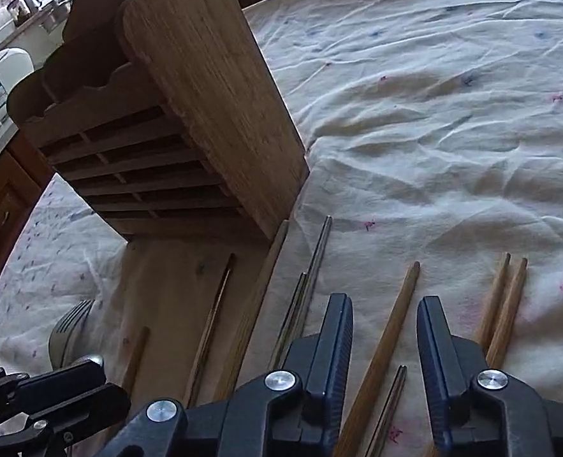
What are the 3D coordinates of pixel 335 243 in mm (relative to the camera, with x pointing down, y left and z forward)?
(7, -25, 187)

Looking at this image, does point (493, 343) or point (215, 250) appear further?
point (215, 250)

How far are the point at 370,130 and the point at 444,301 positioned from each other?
0.121 m

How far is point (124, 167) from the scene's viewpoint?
0.190m

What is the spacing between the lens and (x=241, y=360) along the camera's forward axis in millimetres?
171

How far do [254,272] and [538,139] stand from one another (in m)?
0.161

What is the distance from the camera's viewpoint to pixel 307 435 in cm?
7.0

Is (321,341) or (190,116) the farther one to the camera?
(190,116)

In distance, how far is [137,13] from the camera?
119 millimetres

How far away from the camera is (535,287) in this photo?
12.5 cm

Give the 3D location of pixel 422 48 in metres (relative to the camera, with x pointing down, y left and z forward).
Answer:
(-0.136, -0.101, 0.259)

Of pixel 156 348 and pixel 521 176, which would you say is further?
pixel 156 348

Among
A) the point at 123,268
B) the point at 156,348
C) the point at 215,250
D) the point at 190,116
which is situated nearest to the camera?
the point at 190,116

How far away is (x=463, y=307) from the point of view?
137mm

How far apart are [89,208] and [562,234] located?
367 mm

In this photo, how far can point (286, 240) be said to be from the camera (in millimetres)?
202

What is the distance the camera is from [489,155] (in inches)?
6.78

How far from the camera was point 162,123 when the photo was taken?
0.495 ft

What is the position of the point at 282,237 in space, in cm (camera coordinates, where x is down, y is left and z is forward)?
(0.5, 0.0, 20.2)

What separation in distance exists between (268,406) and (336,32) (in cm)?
34.5

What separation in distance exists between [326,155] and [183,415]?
0.178 metres

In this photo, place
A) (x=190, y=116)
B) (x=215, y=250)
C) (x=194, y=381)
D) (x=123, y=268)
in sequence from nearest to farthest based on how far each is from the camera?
1. (x=190, y=116)
2. (x=194, y=381)
3. (x=215, y=250)
4. (x=123, y=268)

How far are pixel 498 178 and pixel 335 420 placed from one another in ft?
0.460
